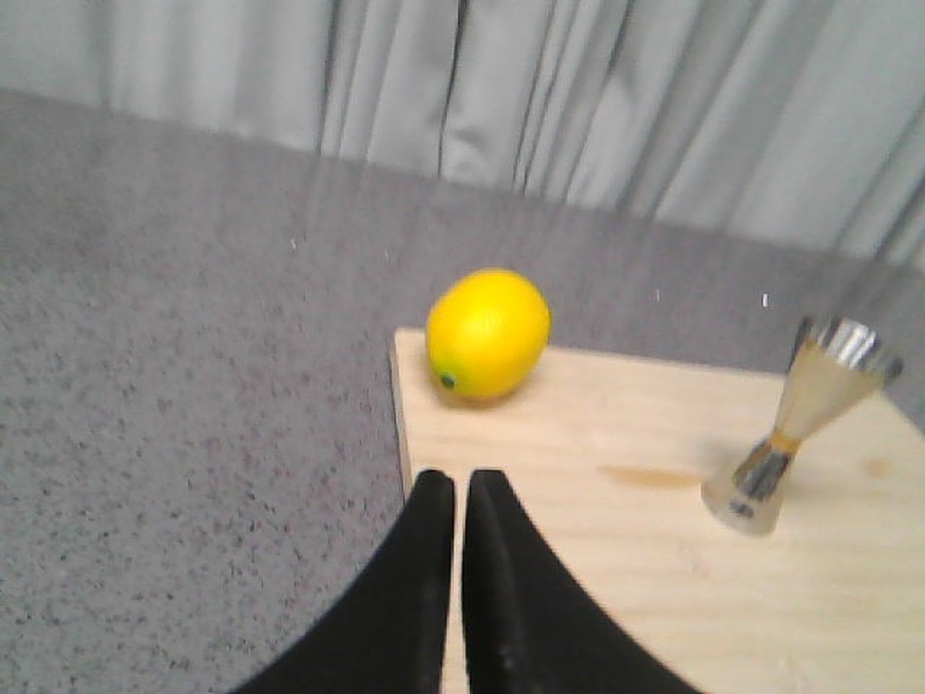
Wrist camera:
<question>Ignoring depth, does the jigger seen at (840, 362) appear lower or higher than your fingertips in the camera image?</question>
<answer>higher</answer>
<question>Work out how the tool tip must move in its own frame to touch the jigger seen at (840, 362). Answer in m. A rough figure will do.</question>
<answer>0.17 m right, 0.06 m down, 0.19 m forward</answer>
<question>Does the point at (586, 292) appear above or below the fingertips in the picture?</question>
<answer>above</answer>
